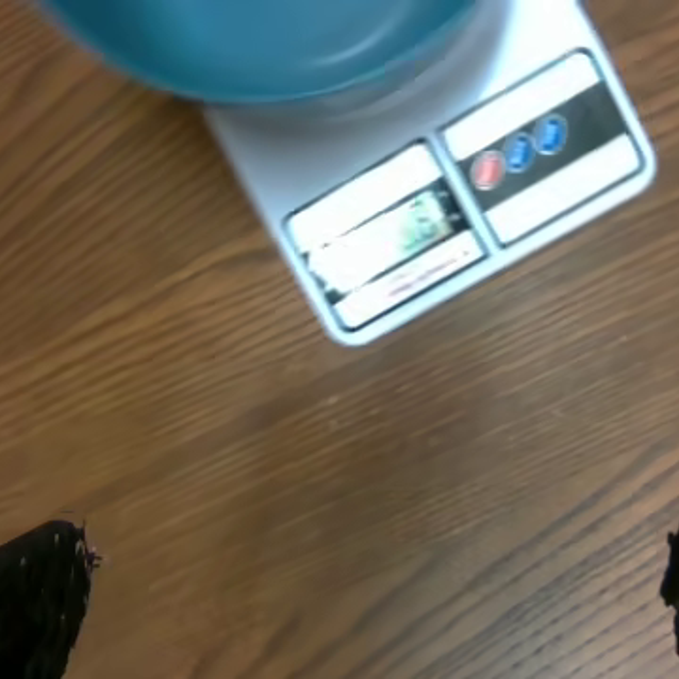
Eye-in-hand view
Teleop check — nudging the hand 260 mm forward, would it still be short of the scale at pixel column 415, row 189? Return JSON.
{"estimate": false}
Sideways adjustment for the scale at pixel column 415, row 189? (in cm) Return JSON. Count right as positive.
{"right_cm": 1.2}
